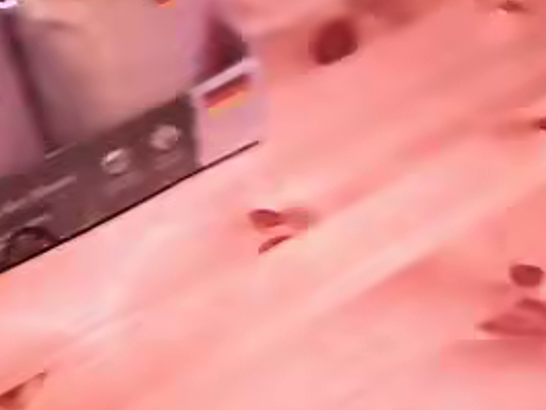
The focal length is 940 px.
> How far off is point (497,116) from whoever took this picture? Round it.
The depth of point (497,116) is 49 cm.
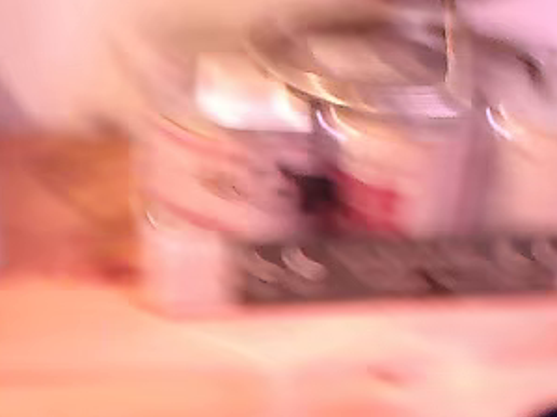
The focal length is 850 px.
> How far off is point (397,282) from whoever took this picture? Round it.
The depth of point (397,282) is 52 cm.
